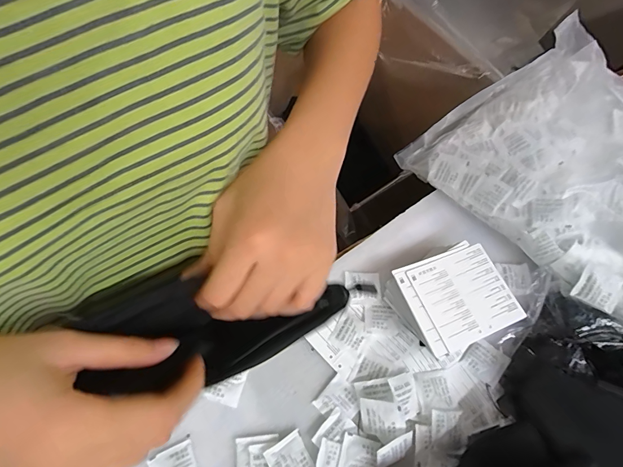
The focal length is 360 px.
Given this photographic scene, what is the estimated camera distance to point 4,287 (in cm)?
17.8

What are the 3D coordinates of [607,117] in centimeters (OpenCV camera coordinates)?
(39.0, -15.3, 47.4)

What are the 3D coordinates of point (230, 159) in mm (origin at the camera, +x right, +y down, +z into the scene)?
(-49, -45, 217)

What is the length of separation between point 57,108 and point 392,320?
354 millimetres

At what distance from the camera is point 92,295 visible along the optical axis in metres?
0.24

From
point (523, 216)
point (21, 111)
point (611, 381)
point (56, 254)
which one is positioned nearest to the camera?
point (21, 111)

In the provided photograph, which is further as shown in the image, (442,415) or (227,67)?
(442,415)

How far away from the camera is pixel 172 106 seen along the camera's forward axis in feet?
0.59

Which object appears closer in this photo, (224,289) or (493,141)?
(224,289)

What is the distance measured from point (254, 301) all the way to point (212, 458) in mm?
217

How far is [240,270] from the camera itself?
8.00 inches

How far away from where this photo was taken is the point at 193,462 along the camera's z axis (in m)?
0.33

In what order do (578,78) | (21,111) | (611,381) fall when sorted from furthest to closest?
(578,78)
(611,381)
(21,111)

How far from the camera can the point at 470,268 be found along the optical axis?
399 millimetres

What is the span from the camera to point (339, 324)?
40.0 centimetres

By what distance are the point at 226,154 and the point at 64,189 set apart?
0.270 ft

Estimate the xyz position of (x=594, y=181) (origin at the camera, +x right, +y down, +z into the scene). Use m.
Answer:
(0.324, -0.059, 0.412)

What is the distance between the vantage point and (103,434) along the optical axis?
16.2 centimetres

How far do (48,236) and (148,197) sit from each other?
0.05 m

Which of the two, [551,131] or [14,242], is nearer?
[14,242]

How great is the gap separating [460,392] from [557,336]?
0.393ft

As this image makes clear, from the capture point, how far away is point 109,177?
18.1 cm

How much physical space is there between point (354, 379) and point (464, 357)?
12.6cm
